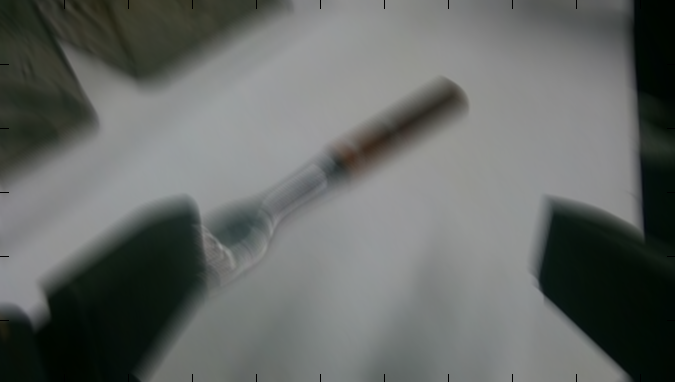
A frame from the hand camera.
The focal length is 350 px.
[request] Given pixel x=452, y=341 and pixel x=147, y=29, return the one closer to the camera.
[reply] Pixel x=452, y=341.
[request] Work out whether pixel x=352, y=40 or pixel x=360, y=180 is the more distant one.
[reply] Pixel x=352, y=40.
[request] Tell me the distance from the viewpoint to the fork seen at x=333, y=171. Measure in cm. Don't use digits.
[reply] Seventeen centimetres.
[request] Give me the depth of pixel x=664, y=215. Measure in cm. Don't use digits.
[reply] Eighteen centimetres.
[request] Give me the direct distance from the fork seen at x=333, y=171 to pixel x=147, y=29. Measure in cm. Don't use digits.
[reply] Twelve centimetres.
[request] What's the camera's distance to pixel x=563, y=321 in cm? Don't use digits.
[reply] Fourteen centimetres.
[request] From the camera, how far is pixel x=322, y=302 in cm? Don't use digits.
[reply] Thirteen centimetres.
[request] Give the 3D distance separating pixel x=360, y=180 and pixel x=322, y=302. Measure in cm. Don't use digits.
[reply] Six centimetres.
